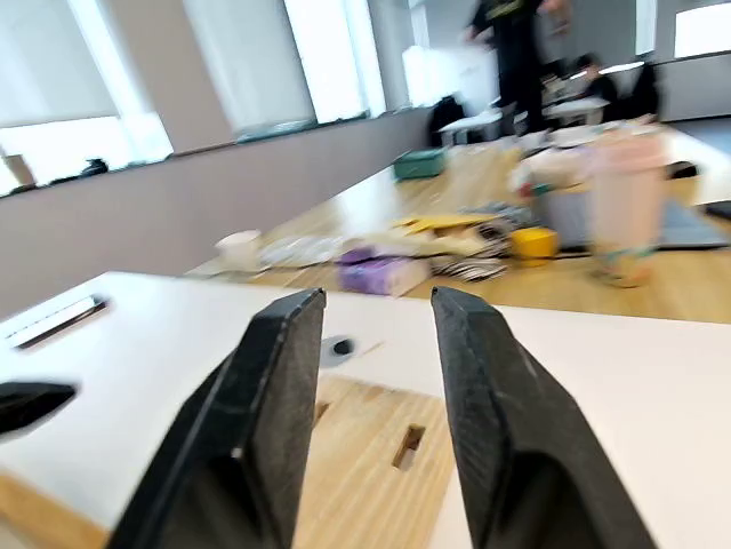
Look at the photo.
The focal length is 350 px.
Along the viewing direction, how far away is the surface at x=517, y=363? about 6.3 cm
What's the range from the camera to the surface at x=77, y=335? about 59.1 cm
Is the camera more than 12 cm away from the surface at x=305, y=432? nope
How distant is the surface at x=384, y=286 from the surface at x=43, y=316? about 69.0 cm
